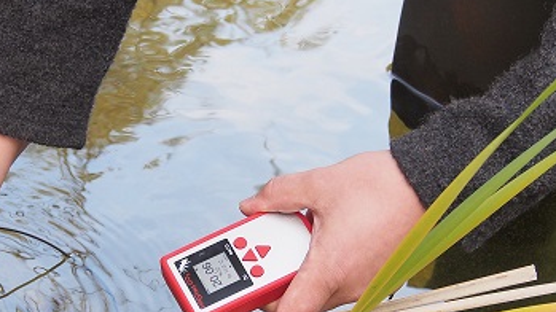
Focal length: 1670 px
Using depth, how far is the point at 340,199 from the handheld measuring device at 236,268, in mm? Just the number. 92
Depth of the handheld measuring device at 236,268 from the viewer, in mm? Just the number. 1185
distance the point at 381,185 and the point at 258,215
Report lengths in mm. Just the number. 99
How far from the camera would you say the point at 26,268 is, in mm? Just the number. 1446
I'd like the distance from the camera to the point at 381,185. Report lengths in mm. Just the number. 1149
Let me know the depth of the point at 340,199. Report lengths in mm. Just the number. 1148
How far into the scene is the point at 258,215, counting from the camera, in mm? Just the number. 1200
